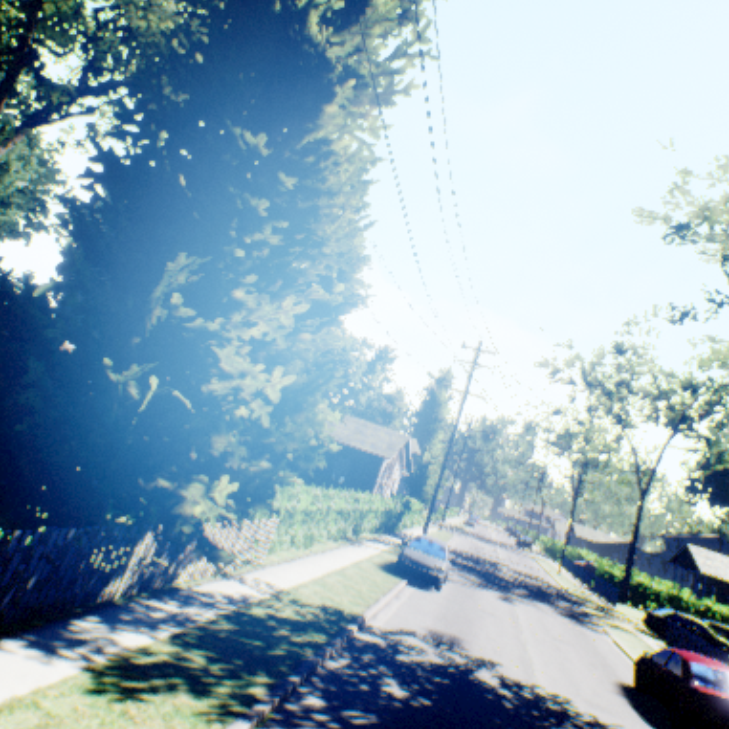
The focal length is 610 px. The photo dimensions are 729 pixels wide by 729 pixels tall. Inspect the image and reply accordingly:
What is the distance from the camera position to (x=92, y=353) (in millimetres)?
10003

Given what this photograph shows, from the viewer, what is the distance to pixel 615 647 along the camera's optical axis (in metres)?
26.2

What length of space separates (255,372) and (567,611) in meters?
28.7

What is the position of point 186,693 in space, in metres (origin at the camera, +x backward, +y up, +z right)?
(-8.76, -4.14, -2.25)

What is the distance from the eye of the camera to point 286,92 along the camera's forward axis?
11.9 metres

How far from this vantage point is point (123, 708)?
7.84 m

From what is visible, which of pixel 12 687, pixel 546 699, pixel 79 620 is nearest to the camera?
pixel 12 687

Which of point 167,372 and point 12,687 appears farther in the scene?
point 167,372

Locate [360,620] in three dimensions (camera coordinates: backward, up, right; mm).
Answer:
(-15724, -5986, -20)

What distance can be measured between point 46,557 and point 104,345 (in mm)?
3102

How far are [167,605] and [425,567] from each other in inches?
569

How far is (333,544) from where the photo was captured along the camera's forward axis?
28315 millimetres

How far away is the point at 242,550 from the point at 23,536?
855 centimetres

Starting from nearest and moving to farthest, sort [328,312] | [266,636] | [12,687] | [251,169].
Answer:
[12,687]
[251,169]
[266,636]
[328,312]

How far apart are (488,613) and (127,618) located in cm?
1650

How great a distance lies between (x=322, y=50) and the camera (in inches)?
437

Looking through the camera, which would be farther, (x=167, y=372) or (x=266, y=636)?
(x=266, y=636)

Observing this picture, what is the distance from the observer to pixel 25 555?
9030 mm

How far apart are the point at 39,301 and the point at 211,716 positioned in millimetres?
6793

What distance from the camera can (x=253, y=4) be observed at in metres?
11.0

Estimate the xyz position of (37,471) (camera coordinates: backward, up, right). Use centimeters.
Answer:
(-1033, -157, -509)

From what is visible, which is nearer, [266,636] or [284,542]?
[266,636]

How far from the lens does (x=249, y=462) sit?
11507 mm
